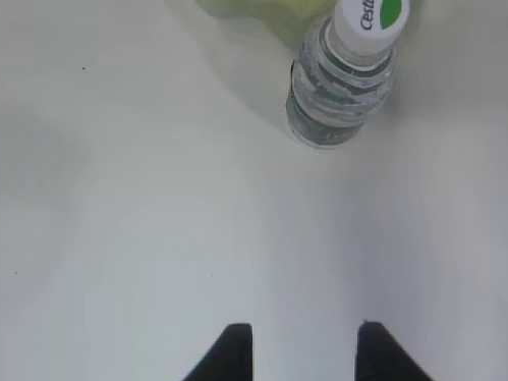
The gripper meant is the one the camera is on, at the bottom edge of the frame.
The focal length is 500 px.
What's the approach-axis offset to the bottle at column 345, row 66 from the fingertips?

Around 17 cm to go.

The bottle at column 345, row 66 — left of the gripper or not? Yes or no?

No

